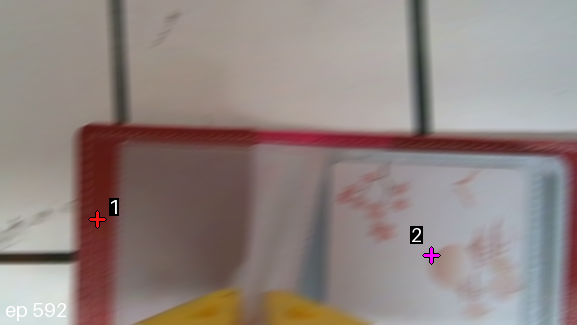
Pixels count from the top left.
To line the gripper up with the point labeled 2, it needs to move 5.3 cm right.
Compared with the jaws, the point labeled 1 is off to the left.
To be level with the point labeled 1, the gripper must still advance 5.0 cm.
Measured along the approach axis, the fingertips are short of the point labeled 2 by 3.0 cm.
